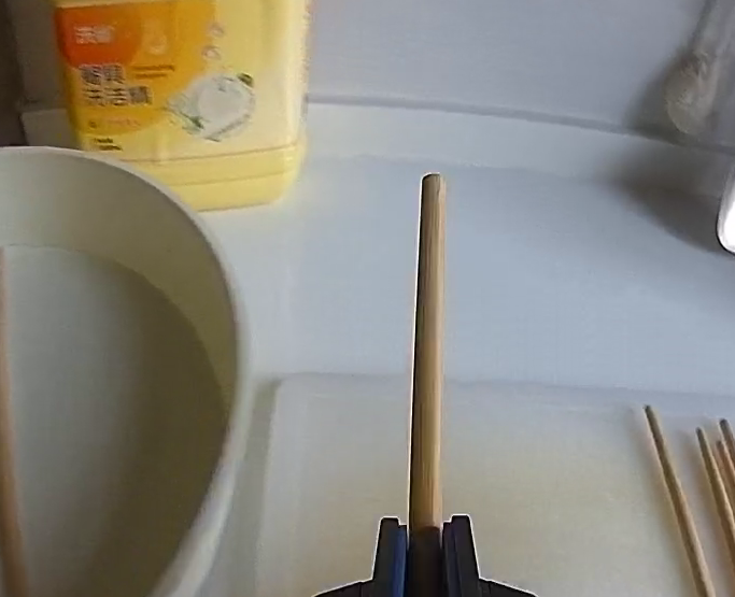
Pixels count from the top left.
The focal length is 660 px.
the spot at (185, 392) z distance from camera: 10.8 inches.
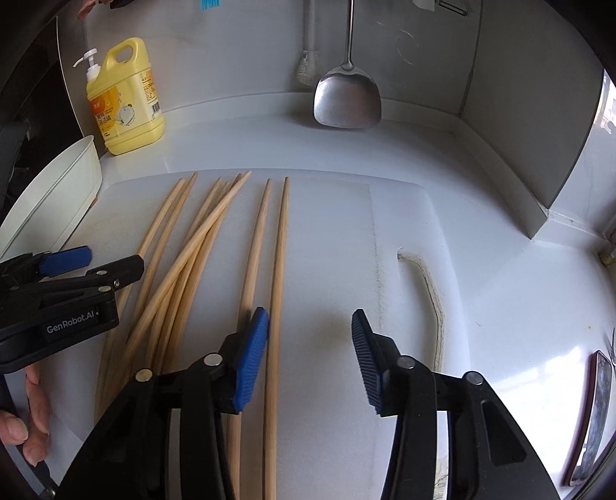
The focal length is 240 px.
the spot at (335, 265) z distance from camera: 6.0 inches.
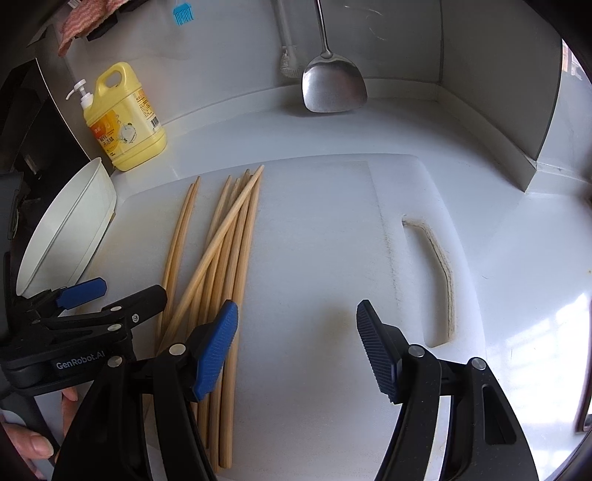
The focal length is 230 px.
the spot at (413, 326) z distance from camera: 4.6 inches.
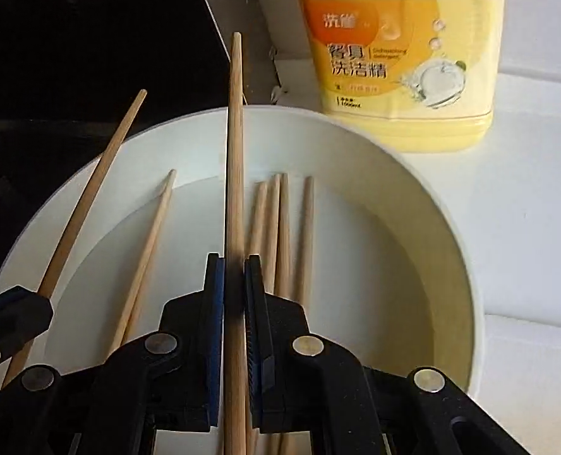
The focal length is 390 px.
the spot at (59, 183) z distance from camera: 15.2 inches.
